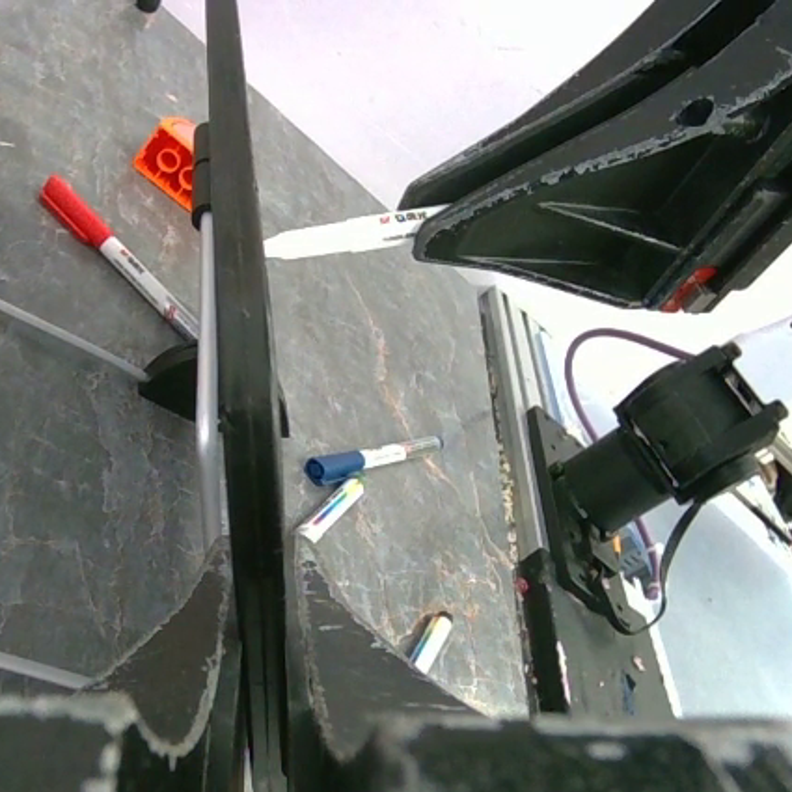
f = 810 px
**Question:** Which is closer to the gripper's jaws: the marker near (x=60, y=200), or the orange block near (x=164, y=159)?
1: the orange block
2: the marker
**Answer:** 2

